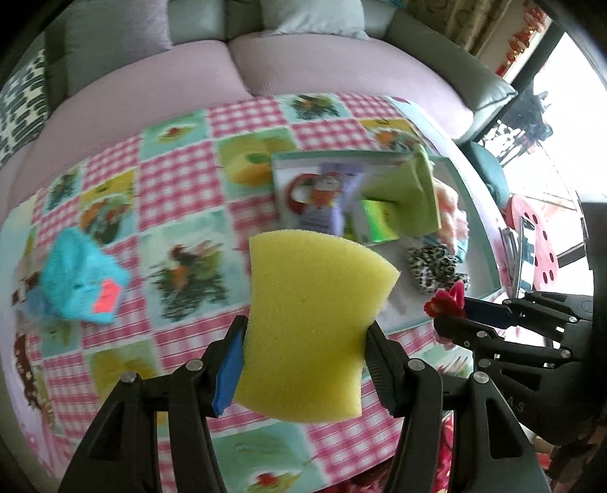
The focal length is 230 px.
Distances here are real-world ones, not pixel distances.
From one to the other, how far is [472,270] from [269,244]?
318mm

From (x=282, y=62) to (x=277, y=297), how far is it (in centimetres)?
60.4

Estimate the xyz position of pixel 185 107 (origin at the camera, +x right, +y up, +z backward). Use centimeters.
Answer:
(-22.2, 29.2, -33.2)

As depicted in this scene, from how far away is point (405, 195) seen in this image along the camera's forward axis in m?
0.239

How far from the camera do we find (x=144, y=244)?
23.7cm

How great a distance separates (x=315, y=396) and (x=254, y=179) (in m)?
0.261

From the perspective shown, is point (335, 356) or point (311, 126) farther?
point (311, 126)

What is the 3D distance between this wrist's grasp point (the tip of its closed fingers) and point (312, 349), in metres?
0.031

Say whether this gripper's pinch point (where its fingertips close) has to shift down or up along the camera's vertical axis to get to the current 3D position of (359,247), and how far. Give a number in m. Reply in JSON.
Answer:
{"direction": "up", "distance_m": 0.041}

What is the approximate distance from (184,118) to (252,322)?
0.382 m

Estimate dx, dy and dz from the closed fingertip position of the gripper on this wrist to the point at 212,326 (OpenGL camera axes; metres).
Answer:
(-0.093, -0.033, -0.091)

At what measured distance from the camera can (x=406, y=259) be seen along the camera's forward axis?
0.888 feet

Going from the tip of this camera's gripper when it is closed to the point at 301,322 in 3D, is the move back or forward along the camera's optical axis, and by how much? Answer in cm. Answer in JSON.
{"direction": "back", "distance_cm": 2.9}

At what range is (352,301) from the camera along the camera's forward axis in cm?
10.4

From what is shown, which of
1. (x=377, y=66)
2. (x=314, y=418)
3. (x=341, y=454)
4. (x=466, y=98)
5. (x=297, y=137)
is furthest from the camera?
(x=466, y=98)

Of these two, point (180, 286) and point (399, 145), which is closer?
point (180, 286)

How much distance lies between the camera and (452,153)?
367 mm

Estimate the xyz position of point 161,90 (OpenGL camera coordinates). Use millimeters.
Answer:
(-313, 378, -339)

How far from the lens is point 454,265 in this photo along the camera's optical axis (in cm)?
23.5

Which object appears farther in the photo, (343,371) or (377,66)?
(377,66)

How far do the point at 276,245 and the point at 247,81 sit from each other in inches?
21.17

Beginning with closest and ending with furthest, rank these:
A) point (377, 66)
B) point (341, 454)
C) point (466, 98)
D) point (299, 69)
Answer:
point (341, 454)
point (299, 69)
point (377, 66)
point (466, 98)

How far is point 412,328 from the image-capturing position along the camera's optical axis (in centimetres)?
24.8

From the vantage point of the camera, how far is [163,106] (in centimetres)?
32.5

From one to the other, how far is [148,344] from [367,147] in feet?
1.332

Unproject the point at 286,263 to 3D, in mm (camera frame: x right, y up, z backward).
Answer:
(-7, -1, -103)

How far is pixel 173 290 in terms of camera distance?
0.227 metres
